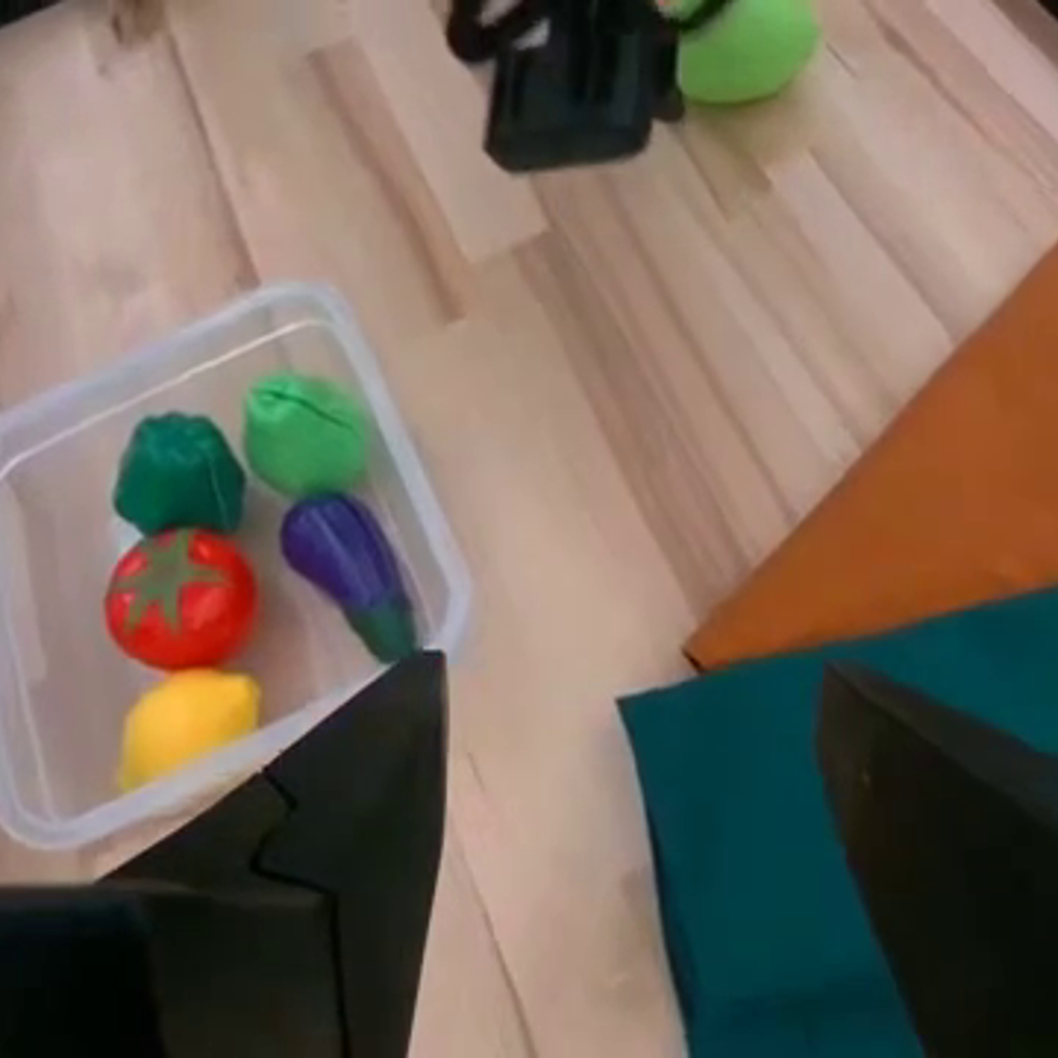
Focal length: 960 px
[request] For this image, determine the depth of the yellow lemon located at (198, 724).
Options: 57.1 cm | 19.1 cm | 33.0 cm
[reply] 33.0 cm
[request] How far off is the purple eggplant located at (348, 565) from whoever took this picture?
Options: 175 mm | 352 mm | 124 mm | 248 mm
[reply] 352 mm
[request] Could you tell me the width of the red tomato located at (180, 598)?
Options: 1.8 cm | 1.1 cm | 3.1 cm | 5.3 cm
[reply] 5.3 cm
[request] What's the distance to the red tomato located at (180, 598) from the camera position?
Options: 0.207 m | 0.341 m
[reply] 0.341 m
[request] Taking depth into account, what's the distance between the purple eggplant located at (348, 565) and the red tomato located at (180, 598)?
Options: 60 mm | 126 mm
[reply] 60 mm
